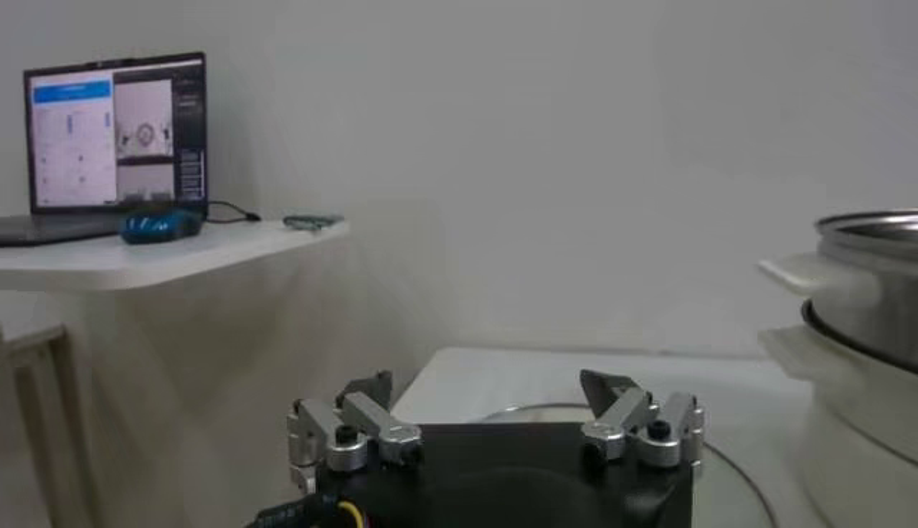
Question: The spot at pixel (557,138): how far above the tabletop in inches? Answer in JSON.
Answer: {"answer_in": 12.2}

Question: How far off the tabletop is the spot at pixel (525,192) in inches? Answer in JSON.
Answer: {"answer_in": 9.3}

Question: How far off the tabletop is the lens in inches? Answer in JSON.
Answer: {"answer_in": 10.7}

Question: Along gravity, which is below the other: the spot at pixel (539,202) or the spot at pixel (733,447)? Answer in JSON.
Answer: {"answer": "spot at pixel (733,447)"}

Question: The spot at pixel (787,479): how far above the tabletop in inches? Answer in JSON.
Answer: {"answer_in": 0.0}

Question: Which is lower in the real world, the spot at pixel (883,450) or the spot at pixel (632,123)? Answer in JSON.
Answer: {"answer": "spot at pixel (883,450)"}

